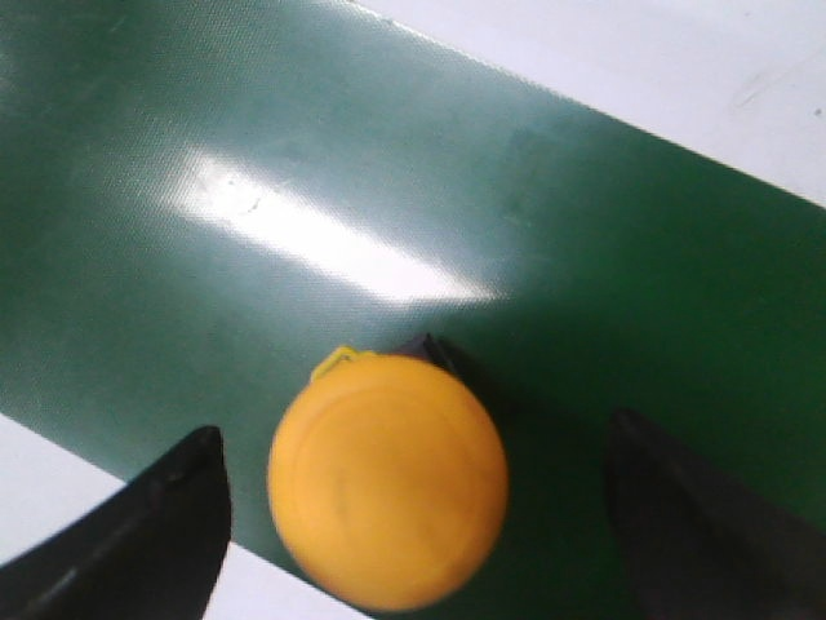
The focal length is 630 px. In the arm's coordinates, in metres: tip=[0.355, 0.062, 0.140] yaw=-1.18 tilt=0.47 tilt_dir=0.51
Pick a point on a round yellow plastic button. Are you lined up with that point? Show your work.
Round yellow plastic button: pixel (389, 481)
Going straight down, the gripper lands at: (425, 469)
Offset right in the picture: about -0.004 m
Offset up in the picture: about 0.002 m
Picture right, in the arm's axes = (cos(yaw), sin(yaw)) = (cos(-1.18), sin(-1.18)) = (0.381, -0.925)
Picture up, in the arm's axes = (-sin(yaw), cos(yaw)) = (0.925, 0.381)
Move = offset right * picture right + offset up * picture up = -0.004 * (0.381, -0.925) + 0.002 * (0.925, 0.381) = (0.000, 0.004) m
Goal = tip + move = (0.355, 0.062) + (0.000, 0.004) = (0.355, 0.066) m
Length of the move = sqrt(0.000^2 + 0.004^2) = 0.004 m
Lined up (within 0.02 m)? 0.004 < 0.02, so yes
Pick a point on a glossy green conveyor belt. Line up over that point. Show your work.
Glossy green conveyor belt: pixel (222, 168)
Going straight down, the gripper lands at: (425, 469)
Offset right in the picture: about -0.057 m
Offset up in the picture: about 0.074 m
Picture right, in the arm's axes = (cos(yaw), sin(yaw)) = (cos(-1.18), sin(-1.18)) = (0.381, -0.925)
Picture up, in the arm's axes = (-sin(yaw), cos(yaw)) = (0.925, 0.381)
Move = offset right * picture right + offset up * picture up = -0.057 * (0.381, -0.925) + 0.074 * (0.925, 0.381) = (0.047, 0.081) m
Goal = tip + move = (0.355, 0.062) + (0.047, 0.081) = (0.402, 0.143) m
Length of the move = sqrt(0.047^2 + 0.081^2) = 0.094 m
Lined up before the move (within 0.02 m)? 0.094 >= 0.02, so no
